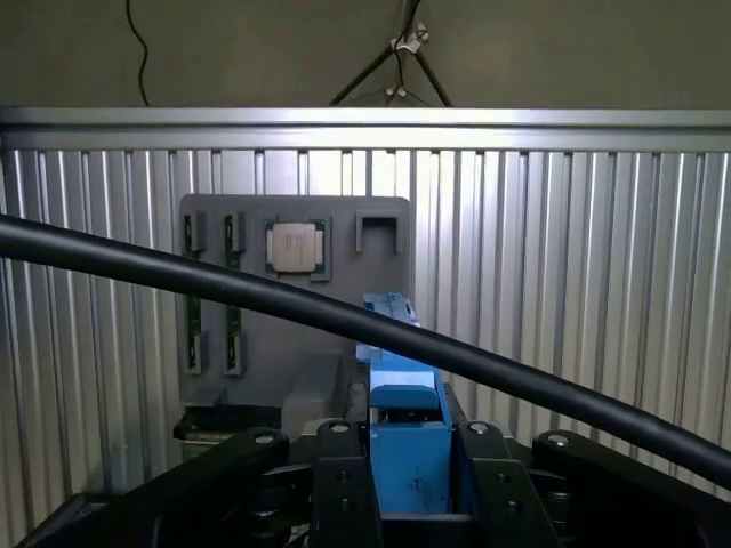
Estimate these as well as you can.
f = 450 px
Given the spot at pixel 40,307 and the spot at pixel 620,467, return the one farther from the camera. spot at pixel 40,307
Estimate the camera's range to the spot at pixel 86,83. Give it in centimeters. 121
Depth-wise, how much farther is the spot at pixel 395,96 than the spot at pixel 315,281? Give it in centimeters. 68
What's the distance to the spot at pixel 432,277 from the camera position? Give it in centimeters. 42
Under 90cm from the camera, the spot at pixel 43,211? Reply YES or NO. YES
what's the real distance the spot at pixel 620,467 to the spot at pixel 86,83
Give it in centimeters. 150
